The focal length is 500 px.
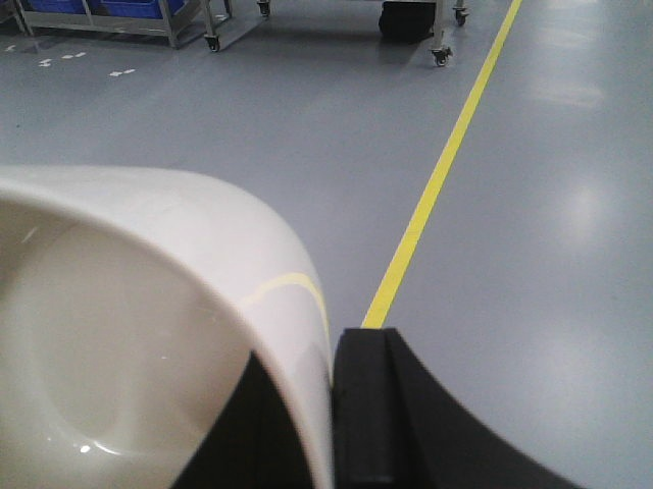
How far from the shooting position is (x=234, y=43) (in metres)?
3.17

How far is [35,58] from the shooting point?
3212 millimetres

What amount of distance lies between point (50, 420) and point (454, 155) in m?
1.97

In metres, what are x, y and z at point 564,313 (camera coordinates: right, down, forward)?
(0.646, 0.236, 1.360)

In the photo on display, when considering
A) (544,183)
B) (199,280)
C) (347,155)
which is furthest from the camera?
(347,155)

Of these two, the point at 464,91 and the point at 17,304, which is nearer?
the point at 17,304

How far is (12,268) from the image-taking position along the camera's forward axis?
145 millimetres

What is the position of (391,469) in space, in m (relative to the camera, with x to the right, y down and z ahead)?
(0.010, 0.038, 0.078)

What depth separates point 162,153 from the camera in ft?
7.18

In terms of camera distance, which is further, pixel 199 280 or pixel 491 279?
pixel 491 279

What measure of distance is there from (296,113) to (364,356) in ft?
7.72

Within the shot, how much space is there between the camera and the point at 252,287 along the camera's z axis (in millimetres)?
99

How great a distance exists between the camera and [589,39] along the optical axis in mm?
2765

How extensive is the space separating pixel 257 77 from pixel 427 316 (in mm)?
1827

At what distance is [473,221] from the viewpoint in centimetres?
167.8

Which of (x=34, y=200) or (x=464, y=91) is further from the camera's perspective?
(x=464, y=91)

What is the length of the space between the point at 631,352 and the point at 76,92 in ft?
9.18

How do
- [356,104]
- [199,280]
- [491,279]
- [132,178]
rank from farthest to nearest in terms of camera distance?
[356,104], [491,279], [132,178], [199,280]

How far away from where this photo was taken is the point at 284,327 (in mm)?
99

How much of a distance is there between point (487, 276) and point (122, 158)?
1.57 metres

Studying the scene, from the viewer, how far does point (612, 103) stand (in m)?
2.22

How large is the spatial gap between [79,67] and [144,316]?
3359mm

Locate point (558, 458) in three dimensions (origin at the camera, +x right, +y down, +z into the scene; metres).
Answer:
(0.495, 0.495, 1.068)
